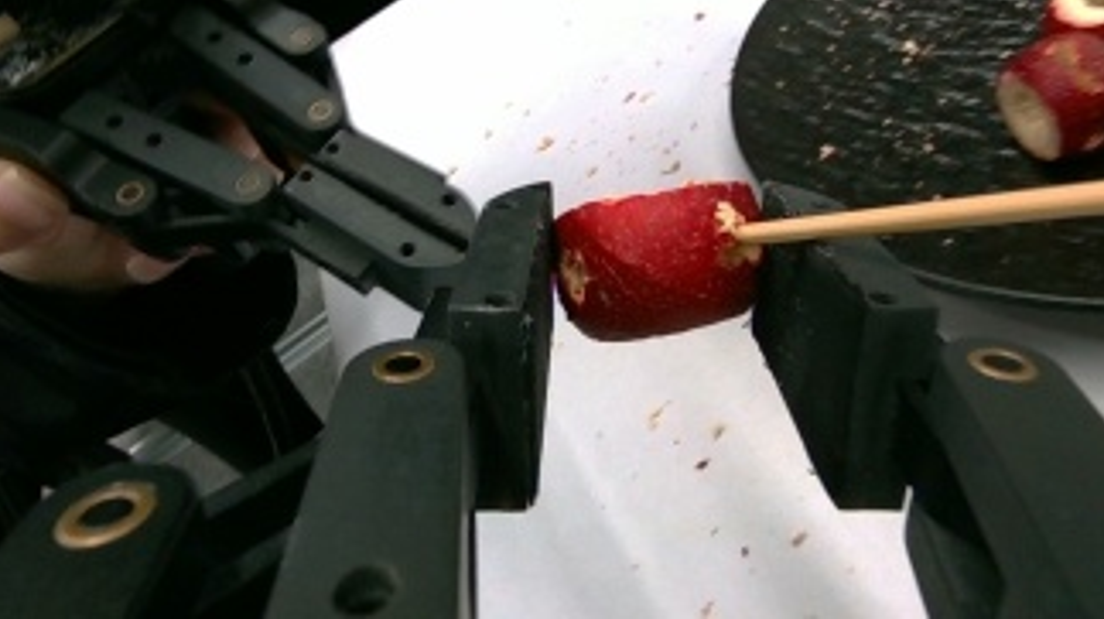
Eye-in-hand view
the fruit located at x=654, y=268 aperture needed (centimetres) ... 1.8
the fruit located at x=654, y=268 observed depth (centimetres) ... 9.2
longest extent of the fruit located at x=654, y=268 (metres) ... 0.026
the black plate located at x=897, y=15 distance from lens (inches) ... 10.0
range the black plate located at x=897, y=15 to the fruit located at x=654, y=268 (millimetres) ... 203
